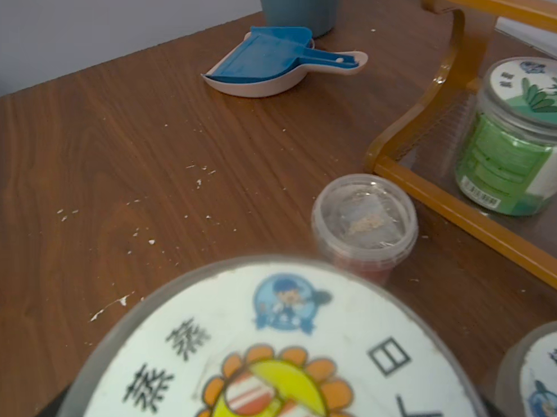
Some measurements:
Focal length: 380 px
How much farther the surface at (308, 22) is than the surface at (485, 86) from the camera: 22 cm.
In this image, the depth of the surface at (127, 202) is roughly 38 cm.
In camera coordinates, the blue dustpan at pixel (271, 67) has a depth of 47 cm.
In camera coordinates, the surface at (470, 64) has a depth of 41 cm.
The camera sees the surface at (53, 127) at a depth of 46 cm.
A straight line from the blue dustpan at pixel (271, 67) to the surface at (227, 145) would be 12 cm long.
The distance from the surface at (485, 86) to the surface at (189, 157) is 29 cm.
